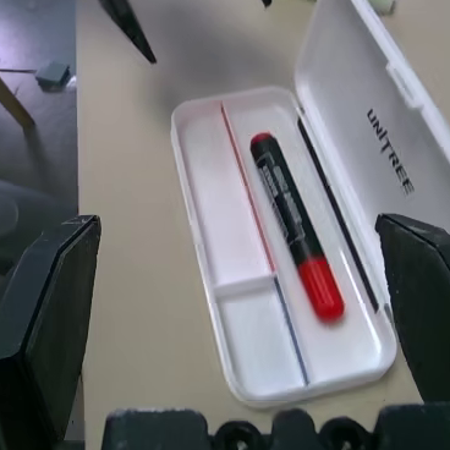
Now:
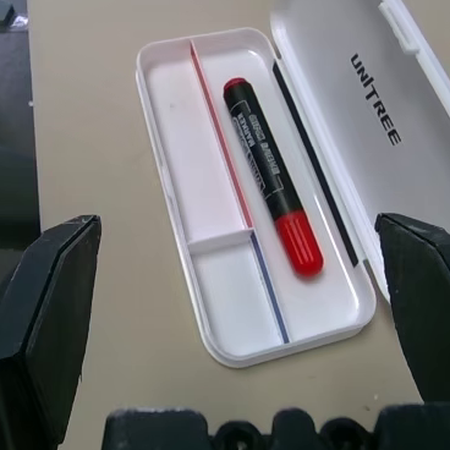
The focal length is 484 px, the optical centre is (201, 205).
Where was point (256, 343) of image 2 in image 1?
[277, 384]
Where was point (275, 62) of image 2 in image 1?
[299, 118]
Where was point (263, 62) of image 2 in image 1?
[288, 118]
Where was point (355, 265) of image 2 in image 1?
[376, 311]
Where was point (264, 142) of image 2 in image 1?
[287, 192]
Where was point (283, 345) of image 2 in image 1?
[303, 387]
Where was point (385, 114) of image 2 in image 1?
[399, 164]
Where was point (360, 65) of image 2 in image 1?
[375, 119]
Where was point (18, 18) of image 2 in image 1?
[73, 79]
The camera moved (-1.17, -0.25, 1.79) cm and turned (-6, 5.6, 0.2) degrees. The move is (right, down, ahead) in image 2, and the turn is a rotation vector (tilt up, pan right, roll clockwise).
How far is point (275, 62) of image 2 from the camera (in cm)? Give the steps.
Match in image 1: (299, 118)
Lens distortion: small
With the camera's turn undone = (299, 118) rotated by (6, -5.6, -0.2) degrees = (252, 66)
Shift in x = 252 - 275 = -23 px
Pixels from centre = 252 - 201 = 51 px
Depth = (focal length × move right - pixels from centre × move ahead) / shift = (484 × (-1.17) - 51 × 1.79) / (-23) = (-566.28 - 91.29) / (-23) = -657.57 / (-23) = 28.6 cm
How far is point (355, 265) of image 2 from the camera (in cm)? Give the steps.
Match in image 1: (376, 311)
Lens distortion: small
With the camera's turn undone = (376, 311) rotated by (6, -5.6, -0.2) degrees = (322, 256)
Shift in x = 322 - 355 = -33 px
Pixels from centre = 322 - 201 = 121 px
Depth = (focal length × move right - pixels from centre × move ahead) / shift = (484 × (-1.17) - 121 × 1.79) / (-33) = (-566.28 - 216.59) / (-33) = -782.87 / (-33) = 23.7 cm
